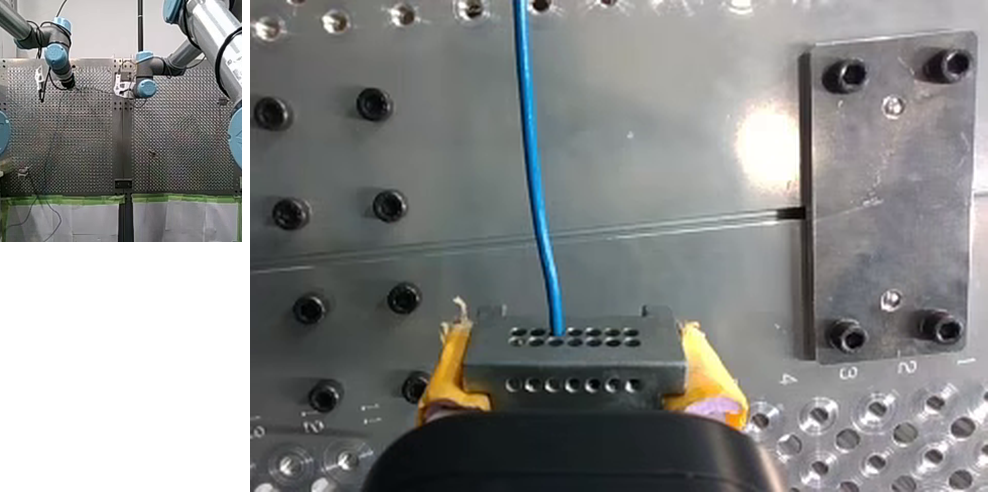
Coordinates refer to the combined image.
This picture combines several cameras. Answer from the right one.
Query: How wide is the dark plate @ (893, 195), so I know how far to open the claw? No need to be exact.
Result: Just about 5 cm.
Query: how long is the thing, the dark plate @ (893, 195)
No need to be exact.
Result: I make the dark plate @ (893, 195) about 10 cm.
Query: Quick one: depth of the dark plate @ (893, 195)? No need to be exact.
Result: The dark plate @ (893, 195) sits about 19 cm away.
